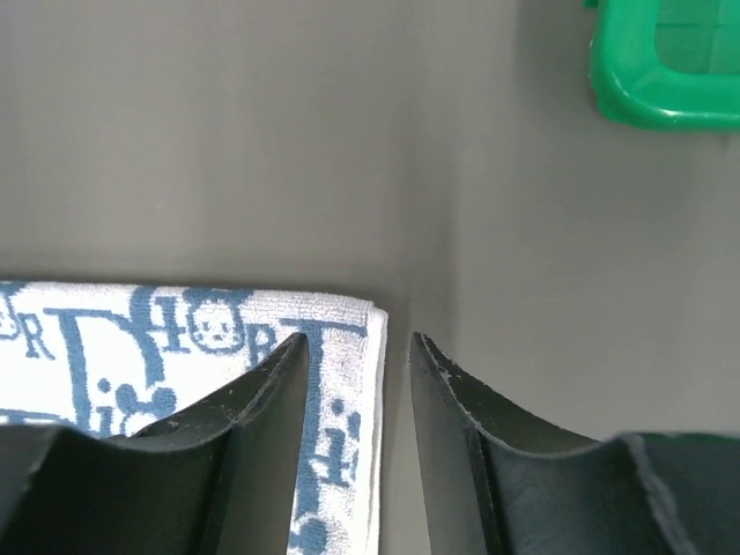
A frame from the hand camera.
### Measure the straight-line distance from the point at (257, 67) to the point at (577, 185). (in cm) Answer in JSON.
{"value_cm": 13.7}

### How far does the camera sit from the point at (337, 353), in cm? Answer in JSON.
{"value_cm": 18.8}

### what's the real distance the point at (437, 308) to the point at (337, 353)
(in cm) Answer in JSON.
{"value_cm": 4.5}

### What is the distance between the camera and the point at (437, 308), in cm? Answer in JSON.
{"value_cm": 18.4}

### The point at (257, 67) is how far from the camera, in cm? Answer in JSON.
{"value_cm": 18.8}

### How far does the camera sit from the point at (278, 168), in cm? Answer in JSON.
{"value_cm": 19.1}

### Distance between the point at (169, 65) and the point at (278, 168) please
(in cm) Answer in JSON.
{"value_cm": 6.7}

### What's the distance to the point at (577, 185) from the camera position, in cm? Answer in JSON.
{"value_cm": 16.9}

